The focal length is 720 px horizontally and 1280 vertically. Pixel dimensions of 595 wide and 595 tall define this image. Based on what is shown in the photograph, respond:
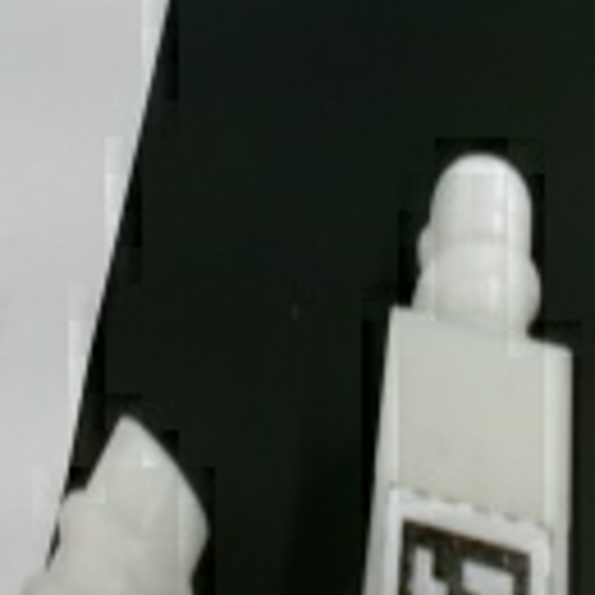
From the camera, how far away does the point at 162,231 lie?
0.17 metres

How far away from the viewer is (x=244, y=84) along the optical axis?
17.9cm

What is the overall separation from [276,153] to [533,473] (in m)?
0.08

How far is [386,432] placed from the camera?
116 mm

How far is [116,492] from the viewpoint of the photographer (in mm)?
123

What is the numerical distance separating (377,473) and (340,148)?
0.07 m

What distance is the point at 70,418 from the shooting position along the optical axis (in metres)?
0.15

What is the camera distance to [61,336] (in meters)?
0.16

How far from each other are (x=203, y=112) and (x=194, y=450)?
0.05 metres

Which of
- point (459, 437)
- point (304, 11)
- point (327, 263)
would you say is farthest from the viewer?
point (304, 11)

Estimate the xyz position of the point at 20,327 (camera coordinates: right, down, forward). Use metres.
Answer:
(-0.060, 0.004, 0.162)

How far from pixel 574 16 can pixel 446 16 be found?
0.105 feet

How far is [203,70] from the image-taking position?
181 millimetres

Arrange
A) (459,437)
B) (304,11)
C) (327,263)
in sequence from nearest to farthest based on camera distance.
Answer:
(459,437) < (327,263) < (304,11)

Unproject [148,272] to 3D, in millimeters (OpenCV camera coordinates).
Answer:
(-33, -3, 164)

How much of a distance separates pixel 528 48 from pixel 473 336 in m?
0.07

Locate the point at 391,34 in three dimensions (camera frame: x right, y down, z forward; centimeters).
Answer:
(2.4, -3.7, 18.1)

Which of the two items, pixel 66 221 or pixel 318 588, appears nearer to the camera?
pixel 318 588

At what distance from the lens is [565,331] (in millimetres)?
153

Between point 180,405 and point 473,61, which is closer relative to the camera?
point 180,405

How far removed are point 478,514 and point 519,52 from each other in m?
0.09

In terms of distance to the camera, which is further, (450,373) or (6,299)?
(6,299)

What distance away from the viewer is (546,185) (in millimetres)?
165
